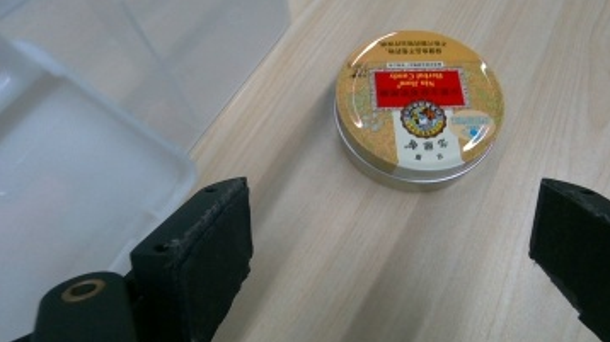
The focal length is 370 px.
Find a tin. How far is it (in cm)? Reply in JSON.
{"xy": [420, 106], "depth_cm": 15.0}
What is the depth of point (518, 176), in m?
0.167
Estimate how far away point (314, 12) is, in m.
0.200
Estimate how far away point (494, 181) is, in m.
0.165
